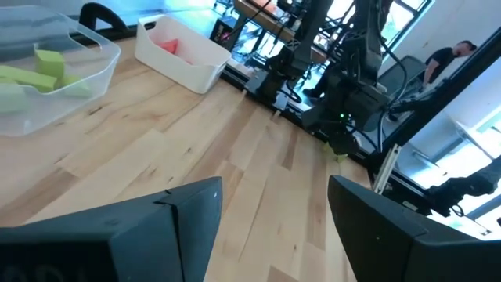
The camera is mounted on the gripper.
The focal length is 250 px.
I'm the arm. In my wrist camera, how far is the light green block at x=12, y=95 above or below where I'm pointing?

0.5in up in the tool frame.

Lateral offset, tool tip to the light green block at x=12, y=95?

Looks like 10.4in to the left.

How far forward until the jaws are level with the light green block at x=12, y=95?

Approximately 6.7in.

